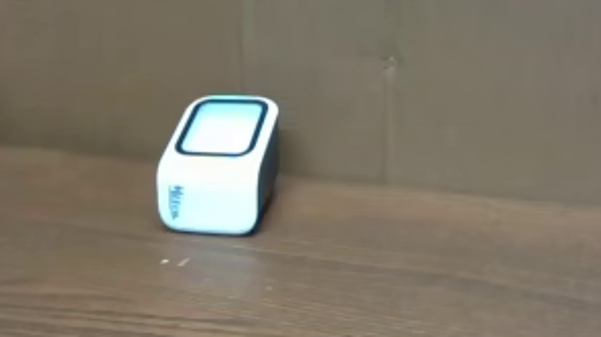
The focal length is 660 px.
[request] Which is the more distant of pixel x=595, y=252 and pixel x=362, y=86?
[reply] pixel x=362, y=86
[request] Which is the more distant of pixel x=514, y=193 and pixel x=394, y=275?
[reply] pixel x=514, y=193
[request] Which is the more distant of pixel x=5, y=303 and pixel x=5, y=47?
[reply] pixel x=5, y=47
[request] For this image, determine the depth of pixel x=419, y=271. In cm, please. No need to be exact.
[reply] 50 centimeters
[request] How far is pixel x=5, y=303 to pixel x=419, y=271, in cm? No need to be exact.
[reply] 31 centimeters
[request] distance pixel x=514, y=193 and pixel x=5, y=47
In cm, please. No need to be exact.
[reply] 60 centimeters
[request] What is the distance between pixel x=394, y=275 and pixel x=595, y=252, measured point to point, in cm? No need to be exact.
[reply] 16 centimeters
